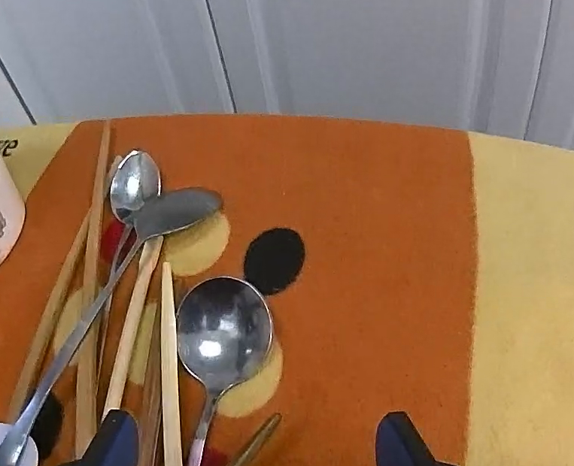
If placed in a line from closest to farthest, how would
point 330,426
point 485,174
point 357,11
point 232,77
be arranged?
point 330,426 < point 485,174 < point 357,11 < point 232,77

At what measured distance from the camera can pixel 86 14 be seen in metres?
0.625

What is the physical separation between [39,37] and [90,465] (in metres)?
0.806

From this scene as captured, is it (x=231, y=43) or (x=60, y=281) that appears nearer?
(x=60, y=281)

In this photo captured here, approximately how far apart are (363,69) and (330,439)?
0.556 metres

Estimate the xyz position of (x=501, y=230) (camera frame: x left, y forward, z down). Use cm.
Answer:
(-10.1, 20.3, -0.4)

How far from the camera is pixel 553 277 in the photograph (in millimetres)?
183

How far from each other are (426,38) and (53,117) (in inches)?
27.48

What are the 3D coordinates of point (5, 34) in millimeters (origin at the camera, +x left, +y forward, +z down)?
(488, 672, -381)

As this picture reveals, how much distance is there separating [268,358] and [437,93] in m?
0.539

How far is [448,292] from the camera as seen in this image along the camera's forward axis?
185 millimetres

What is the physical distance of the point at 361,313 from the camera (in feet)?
0.602

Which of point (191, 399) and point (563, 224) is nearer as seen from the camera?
point (191, 399)

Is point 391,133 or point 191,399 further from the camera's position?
point 391,133

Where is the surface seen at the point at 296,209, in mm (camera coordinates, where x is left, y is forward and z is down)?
(-5, 225, -11)

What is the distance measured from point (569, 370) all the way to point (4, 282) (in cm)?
27.9

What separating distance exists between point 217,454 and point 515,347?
12.3cm

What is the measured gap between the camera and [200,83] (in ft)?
2.283

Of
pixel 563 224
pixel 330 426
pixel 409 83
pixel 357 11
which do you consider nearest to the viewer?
pixel 330 426

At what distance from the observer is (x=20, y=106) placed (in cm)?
80.4

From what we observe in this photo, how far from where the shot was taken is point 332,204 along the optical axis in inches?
8.84

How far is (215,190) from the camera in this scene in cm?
24.1

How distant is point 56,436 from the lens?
160mm
